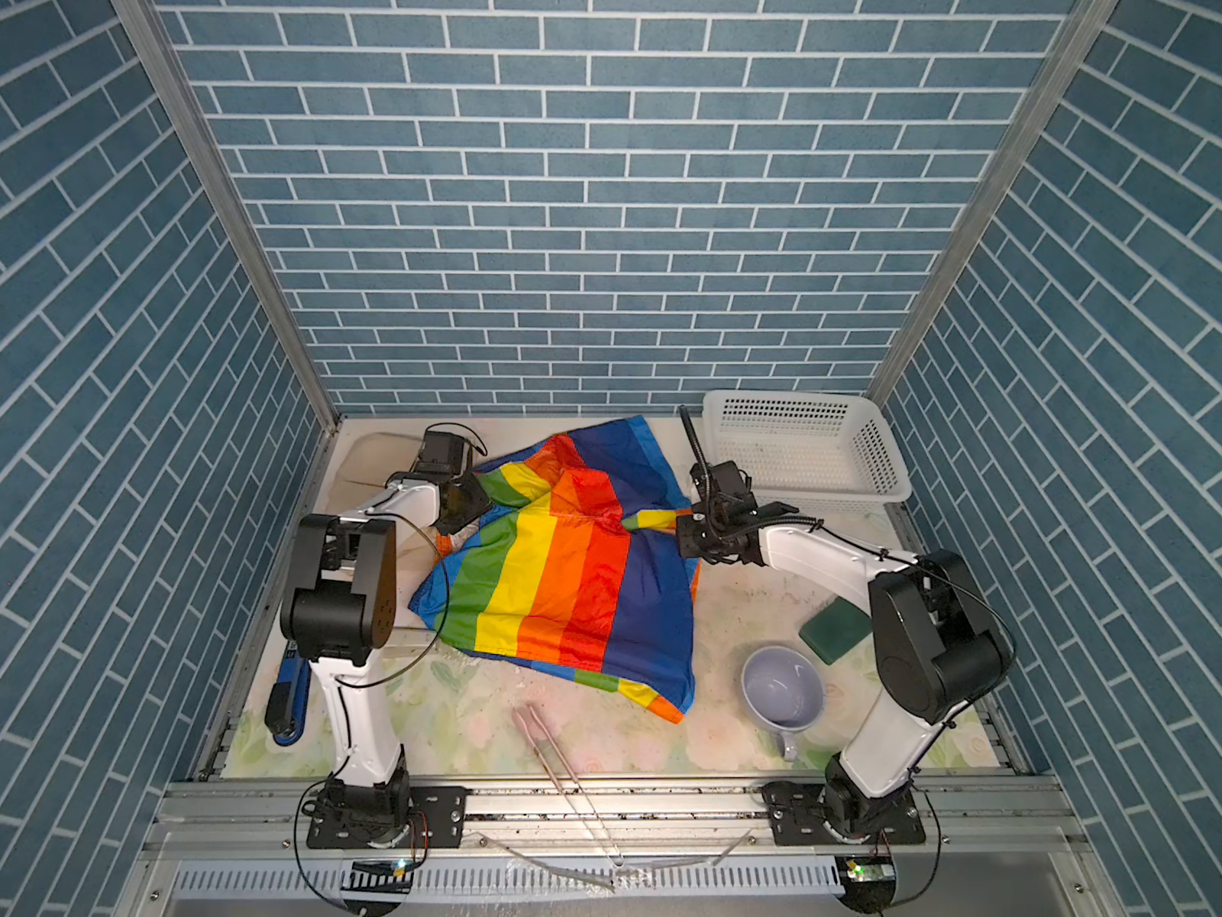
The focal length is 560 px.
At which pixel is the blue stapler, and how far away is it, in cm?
(286, 702), 80.0 cm
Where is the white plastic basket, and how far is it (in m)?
(819, 450), 1.194 m
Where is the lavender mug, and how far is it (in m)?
(783, 687), 0.861 m
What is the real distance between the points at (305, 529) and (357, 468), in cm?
60.3
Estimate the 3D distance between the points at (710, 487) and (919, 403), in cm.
61.0
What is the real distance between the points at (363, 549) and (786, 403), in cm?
90.4
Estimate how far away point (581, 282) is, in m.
1.025
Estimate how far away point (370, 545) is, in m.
0.551
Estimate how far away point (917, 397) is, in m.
1.113
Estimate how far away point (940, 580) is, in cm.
50.7
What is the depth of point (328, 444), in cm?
126.1
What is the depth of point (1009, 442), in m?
0.869
